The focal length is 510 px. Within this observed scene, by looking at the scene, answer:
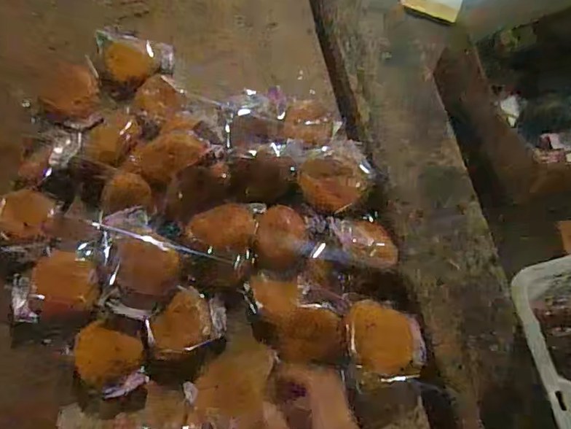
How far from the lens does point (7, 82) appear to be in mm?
737

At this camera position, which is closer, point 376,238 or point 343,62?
point 376,238

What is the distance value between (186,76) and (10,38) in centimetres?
27.4

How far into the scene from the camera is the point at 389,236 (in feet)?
1.979

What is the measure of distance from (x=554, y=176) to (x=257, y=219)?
0.366 meters

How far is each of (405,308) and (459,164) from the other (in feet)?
0.623

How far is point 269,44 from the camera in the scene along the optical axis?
76.9 centimetres

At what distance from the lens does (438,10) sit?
2.391 feet

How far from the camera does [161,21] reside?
78.4cm

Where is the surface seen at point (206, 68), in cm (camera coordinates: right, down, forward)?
(-11.5, -21.2, 74.5)

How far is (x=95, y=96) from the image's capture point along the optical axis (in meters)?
0.710

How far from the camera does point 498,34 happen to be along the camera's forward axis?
0.713m

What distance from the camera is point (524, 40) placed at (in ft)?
2.297

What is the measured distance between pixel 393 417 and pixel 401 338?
90 mm

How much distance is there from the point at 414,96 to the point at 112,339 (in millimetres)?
475

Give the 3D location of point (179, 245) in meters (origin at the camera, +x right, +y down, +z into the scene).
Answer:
(-0.124, 0.036, 0.599)

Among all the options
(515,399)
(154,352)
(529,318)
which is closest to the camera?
(529,318)

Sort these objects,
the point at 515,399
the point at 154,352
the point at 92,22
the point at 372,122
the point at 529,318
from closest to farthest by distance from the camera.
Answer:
the point at 529,318, the point at 515,399, the point at 154,352, the point at 372,122, the point at 92,22

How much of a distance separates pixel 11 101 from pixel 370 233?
54.1cm

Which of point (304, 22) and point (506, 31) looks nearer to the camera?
point (506, 31)

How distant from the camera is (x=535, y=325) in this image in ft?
1.527

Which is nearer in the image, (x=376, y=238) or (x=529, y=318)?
(x=529, y=318)

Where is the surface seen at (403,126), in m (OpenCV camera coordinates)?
(0.150, -0.111, 0.648)
